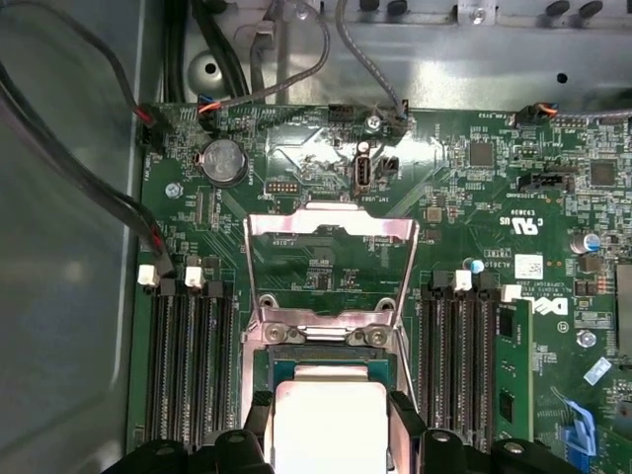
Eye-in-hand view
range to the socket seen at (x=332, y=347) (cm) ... 16.0
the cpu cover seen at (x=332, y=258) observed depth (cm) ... 18.3
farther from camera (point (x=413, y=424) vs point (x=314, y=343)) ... point (x=314, y=343)
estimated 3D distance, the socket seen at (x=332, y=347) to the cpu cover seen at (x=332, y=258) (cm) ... 4.3
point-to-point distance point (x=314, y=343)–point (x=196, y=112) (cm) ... 12.4
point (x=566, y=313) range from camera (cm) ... 18.0
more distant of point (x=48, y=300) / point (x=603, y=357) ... point (x=603, y=357)
